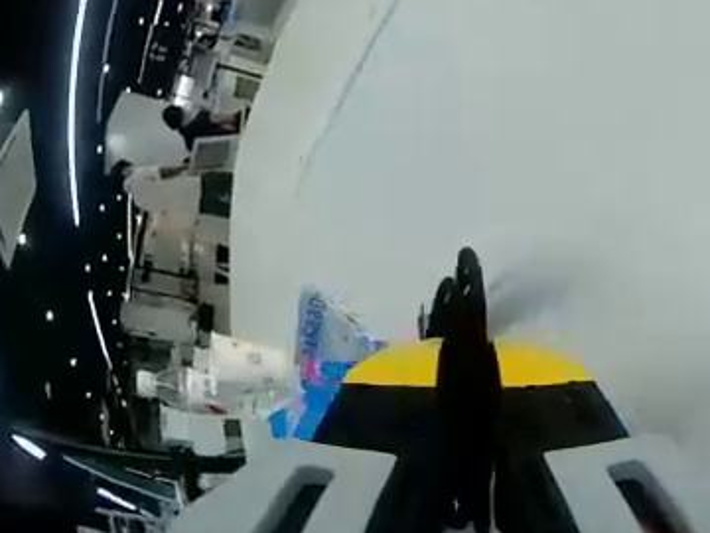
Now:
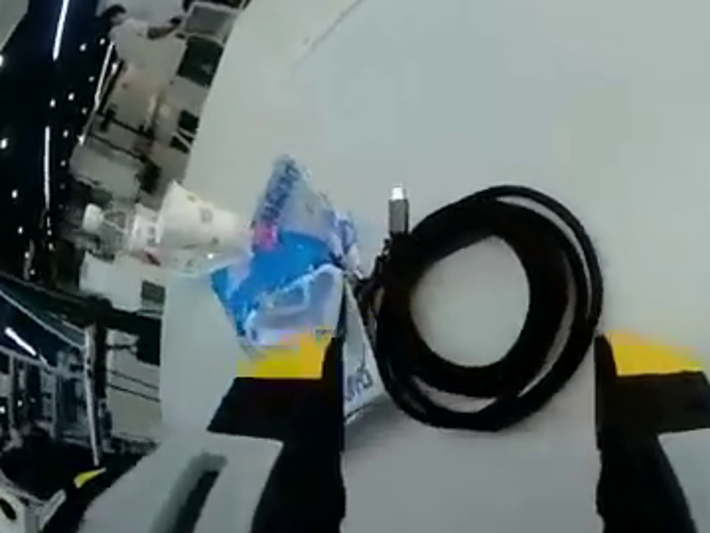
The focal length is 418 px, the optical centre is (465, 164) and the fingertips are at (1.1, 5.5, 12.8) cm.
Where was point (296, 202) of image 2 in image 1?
[330, 332]
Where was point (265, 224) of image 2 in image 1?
[307, 358]
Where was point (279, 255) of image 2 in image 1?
[326, 387]
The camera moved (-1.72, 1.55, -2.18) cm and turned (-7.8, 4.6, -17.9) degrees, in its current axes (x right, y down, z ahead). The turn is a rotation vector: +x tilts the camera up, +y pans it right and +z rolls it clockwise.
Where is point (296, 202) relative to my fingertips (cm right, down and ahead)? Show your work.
Same point in image 1: (330, 332)
Lens distortion: too large to triangulate
Depth by eye: about 29.7 cm
Right of the camera: about -12.8 cm
Down from the camera: about 2.9 cm
From the fingertips = (right, down, depth) - fingertips = (-12.8, 2.9, 29.7) - (1.1, 5.5, 12.8) = (-13.9, -2.6, 16.9) cm
Between the fingers? no
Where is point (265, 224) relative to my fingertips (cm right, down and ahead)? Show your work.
Same point in image 1: (307, 358)
Lens distortion: too large to triangulate
Depth by eye: about 30.5 cm
Right of the camera: about -16.0 cm
Down from the camera: about 4.8 cm
From the fingertips = (right, down, depth) - fingertips = (-16.0, 4.8, 30.5) - (1.1, 5.5, 12.8) = (-17.1, -0.7, 17.7) cm
Between the fingers? no
